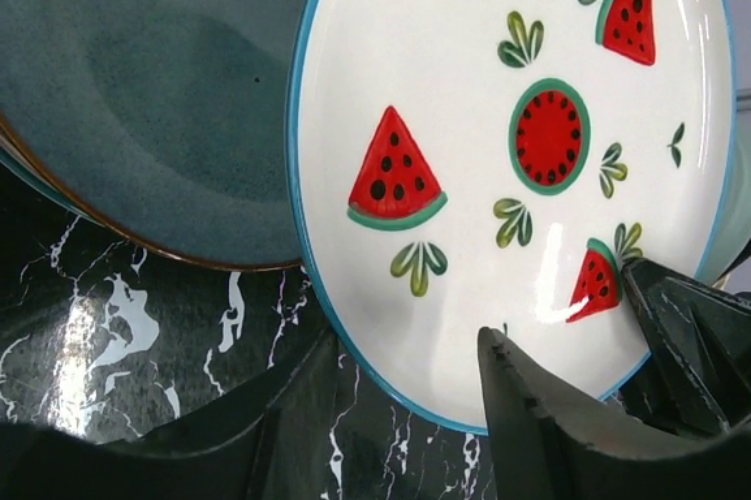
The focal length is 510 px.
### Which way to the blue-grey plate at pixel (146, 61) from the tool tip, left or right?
left

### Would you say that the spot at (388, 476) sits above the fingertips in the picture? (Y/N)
N.

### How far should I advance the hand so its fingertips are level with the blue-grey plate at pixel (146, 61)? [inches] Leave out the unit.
4.3

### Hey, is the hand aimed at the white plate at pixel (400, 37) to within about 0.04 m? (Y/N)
N.

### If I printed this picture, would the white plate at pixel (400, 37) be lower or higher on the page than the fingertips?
Higher.

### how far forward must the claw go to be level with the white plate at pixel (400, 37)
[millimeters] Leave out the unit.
56

